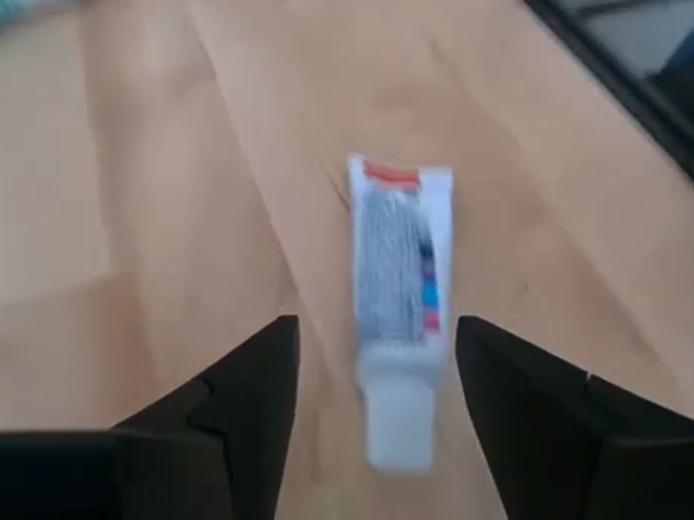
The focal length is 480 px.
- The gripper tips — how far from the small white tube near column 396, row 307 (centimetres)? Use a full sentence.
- From the end effector fingertips to the small white tube near column 396, row 307 it is 2.8 centimeters.
